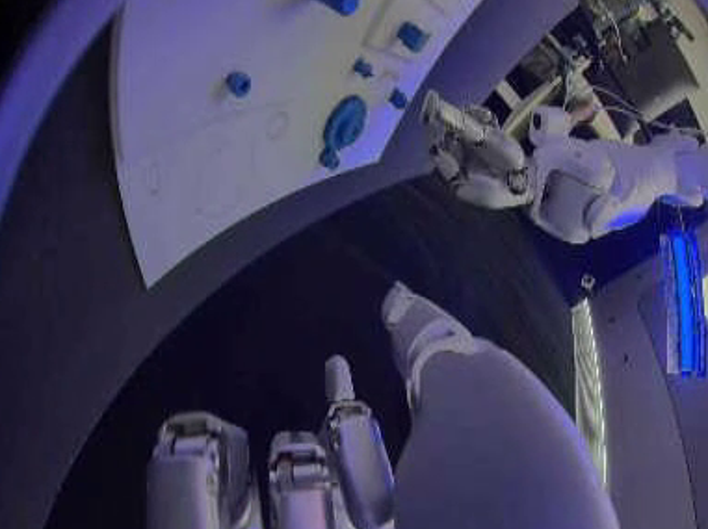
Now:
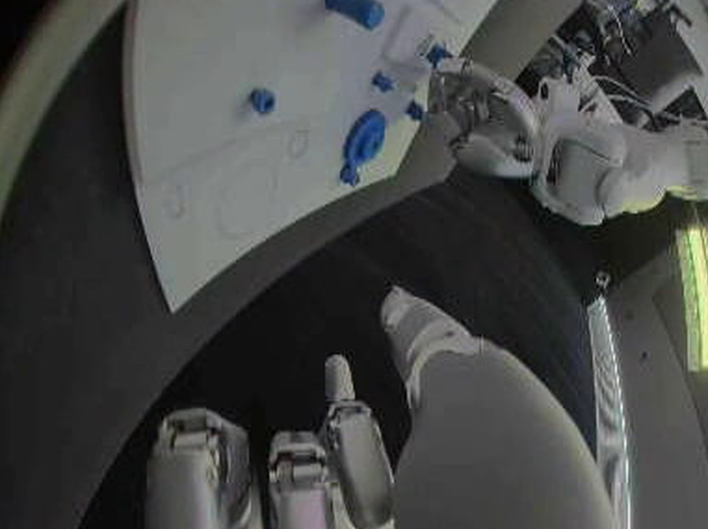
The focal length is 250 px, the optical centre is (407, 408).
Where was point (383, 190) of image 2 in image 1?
[366, 175]
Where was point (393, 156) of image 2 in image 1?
[375, 142]
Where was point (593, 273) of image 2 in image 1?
[579, 275]
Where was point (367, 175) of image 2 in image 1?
[348, 159]
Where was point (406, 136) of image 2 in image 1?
[389, 123]
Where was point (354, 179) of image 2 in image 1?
[333, 162]
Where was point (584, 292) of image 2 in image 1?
[568, 293]
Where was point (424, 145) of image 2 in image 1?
[408, 132]
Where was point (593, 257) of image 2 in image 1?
[580, 259]
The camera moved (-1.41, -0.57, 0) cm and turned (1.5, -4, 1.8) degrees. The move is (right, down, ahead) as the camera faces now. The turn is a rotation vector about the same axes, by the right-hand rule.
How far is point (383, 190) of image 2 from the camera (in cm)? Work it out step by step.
In image 1: (366, 175)
Lens distortion: too large to triangulate
Estimated depth: about 39.7 cm
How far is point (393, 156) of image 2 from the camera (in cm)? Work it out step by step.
In image 1: (375, 142)
Lens distortion: too large to triangulate
Estimated depth: about 31.3 cm
